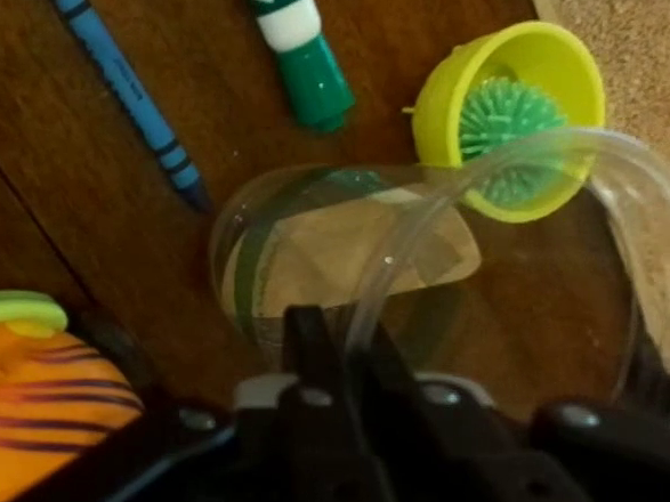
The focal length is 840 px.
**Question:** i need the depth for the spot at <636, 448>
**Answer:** 4.8 in

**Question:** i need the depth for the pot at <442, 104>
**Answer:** 10.1 in

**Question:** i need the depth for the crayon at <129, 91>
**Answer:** 9.0 in

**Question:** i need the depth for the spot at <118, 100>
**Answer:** 9.1 in

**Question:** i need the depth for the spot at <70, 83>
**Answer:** 8.8 in

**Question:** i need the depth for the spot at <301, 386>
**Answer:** 5.2 in

